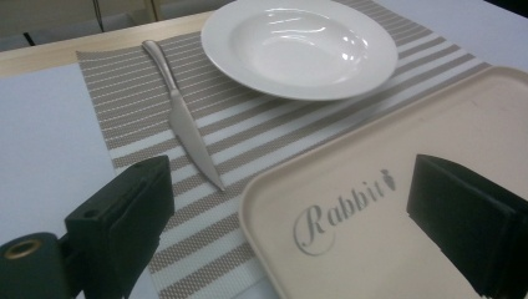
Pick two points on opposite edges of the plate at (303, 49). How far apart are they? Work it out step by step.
Physical size ≈ 20.1 cm
Opposite edges: (204, 50), (396, 50)
Apparent size = 396 − 204 = 192 px
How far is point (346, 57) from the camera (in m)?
0.31
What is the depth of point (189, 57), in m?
0.32
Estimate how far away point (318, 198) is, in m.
0.21
